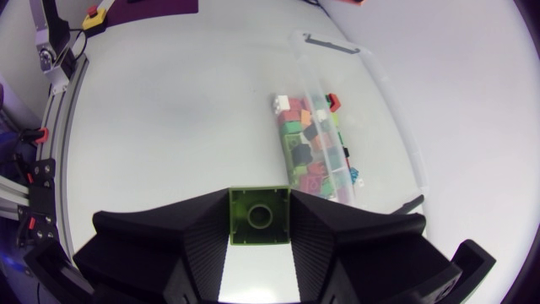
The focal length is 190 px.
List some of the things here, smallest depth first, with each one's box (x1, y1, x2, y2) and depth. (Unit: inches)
white toy block: [316, 110, 328, 122], 7.7 in
red toy block: [310, 133, 332, 151], 9.5 in
red toy block: [307, 161, 327, 175], 9.5 in
red toy block: [300, 174, 322, 195], 10.1 in
red toy block: [278, 111, 300, 125], 13.8 in
white toy block: [273, 95, 290, 115], 14.3 in
red toy block: [329, 94, 341, 112], 14.9 in
clear plastic box: [273, 30, 428, 213], 16.5 in

